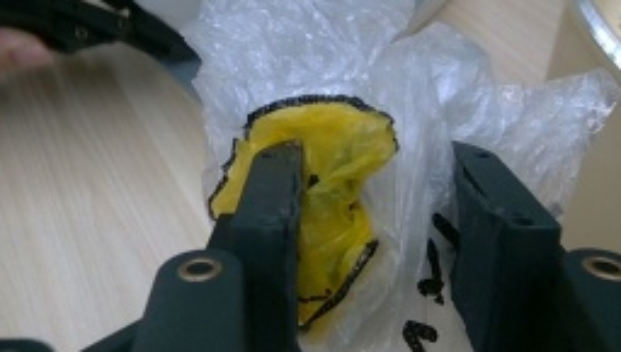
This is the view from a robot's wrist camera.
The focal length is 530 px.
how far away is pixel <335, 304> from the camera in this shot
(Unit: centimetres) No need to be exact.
About 10 centimetres.
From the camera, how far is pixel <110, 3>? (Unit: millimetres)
267 millimetres or so.
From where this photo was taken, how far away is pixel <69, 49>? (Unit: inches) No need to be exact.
Around 10 inches.
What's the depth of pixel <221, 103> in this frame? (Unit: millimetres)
Estimated at 138 millimetres.
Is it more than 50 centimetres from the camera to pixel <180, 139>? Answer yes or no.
No
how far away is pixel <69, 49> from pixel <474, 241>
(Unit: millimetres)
Around 233 millimetres.
